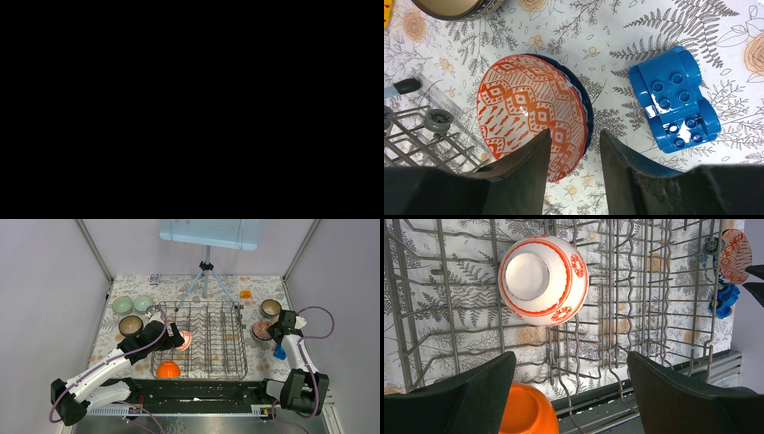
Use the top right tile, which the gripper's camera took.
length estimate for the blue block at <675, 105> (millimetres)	94
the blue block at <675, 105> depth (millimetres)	167
